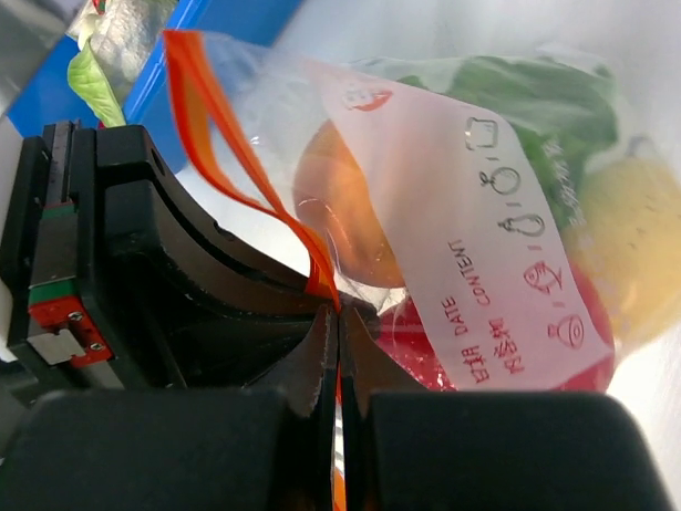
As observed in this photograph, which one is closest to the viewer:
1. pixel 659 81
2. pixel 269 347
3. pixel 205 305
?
pixel 205 305

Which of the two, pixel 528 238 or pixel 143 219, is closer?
pixel 143 219

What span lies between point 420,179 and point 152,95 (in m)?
0.241

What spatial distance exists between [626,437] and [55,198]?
10.5 cm

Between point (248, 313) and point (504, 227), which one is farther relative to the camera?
point (504, 227)

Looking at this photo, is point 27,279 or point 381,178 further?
point 381,178

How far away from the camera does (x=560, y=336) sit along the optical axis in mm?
145

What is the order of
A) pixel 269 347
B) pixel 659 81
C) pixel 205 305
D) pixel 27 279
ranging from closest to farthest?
pixel 27 279, pixel 205 305, pixel 269 347, pixel 659 81

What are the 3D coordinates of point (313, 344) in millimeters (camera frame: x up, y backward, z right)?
(-22, -107, -7)

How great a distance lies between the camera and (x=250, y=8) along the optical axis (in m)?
0.318

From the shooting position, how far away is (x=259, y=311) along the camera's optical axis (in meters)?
0.125

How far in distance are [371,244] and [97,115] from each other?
271 mm

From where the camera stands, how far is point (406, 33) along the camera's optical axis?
328mm

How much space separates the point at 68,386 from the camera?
90mm

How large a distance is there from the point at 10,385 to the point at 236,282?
55mm

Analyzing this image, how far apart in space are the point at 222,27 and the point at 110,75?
0.090 m

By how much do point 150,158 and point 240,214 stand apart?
343 millimetres

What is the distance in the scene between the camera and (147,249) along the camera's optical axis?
0.287 feet

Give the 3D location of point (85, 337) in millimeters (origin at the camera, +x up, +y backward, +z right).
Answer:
(-16, -84, -49)

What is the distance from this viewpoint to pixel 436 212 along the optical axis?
151 millimetres

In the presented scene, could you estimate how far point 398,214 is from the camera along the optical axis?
152mm

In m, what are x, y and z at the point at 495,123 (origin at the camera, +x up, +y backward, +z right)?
(0.048, -0.157, 0.056)

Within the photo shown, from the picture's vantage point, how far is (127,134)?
0.108 metres
